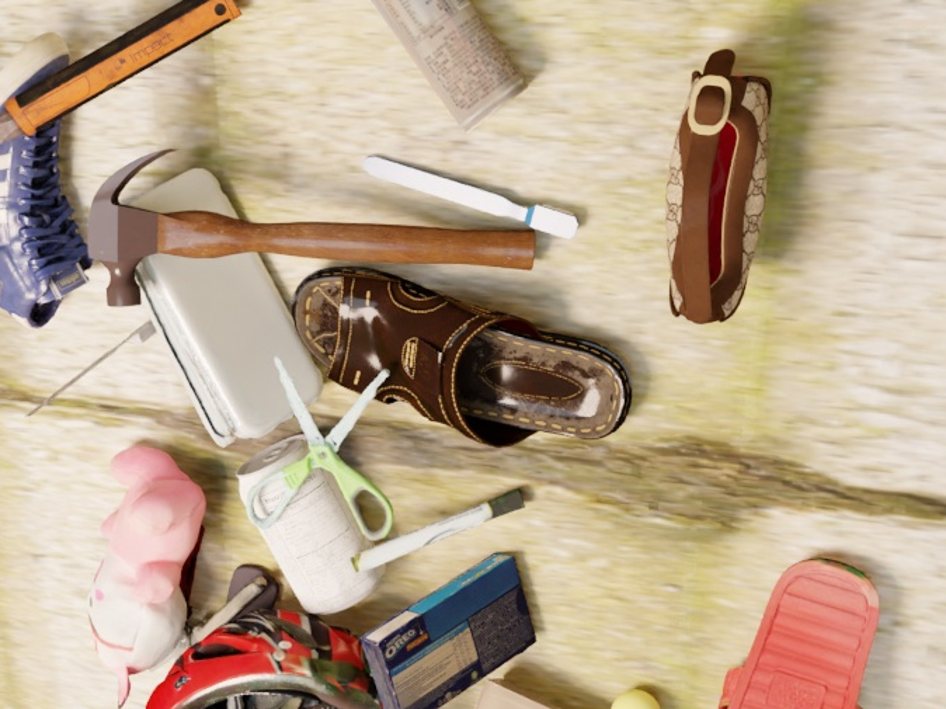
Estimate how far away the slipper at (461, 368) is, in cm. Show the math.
Opposite edges: (292, 308), (624, 419)
Actual span across the view ≈ 26.2 cm
Span in the image = sqrt((624 - 292)^2 + (419 - 308)^2) = 350 px
Focal length ≈ 1290 px
Depth = focal length * actual span / span in the image = 1290 * 26.2 / 350 = 96.6 cm
